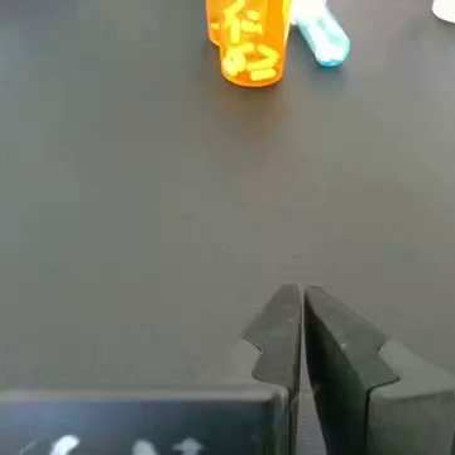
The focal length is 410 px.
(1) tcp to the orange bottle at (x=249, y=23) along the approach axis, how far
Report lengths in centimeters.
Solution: Roughly 15.2 cm ahead of the tips.
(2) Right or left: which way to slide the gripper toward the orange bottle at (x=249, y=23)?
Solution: I'd say left.
